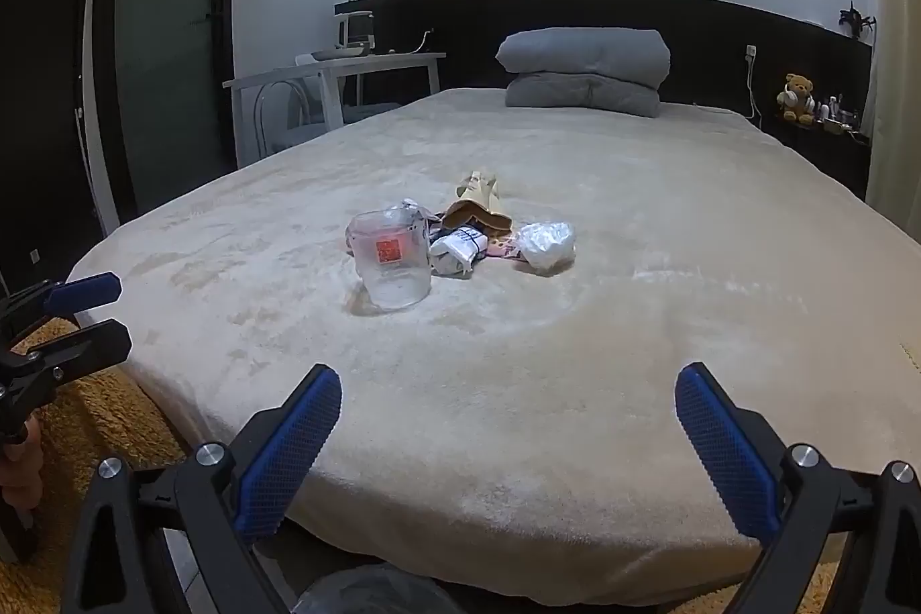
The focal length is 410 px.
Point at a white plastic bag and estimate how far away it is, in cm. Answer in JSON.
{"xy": [548, 245], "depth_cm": 41.0}
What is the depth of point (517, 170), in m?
0.696
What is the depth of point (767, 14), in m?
1.498
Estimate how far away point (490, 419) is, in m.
0.265
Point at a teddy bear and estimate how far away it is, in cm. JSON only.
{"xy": [797, 103], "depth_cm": 156.4}
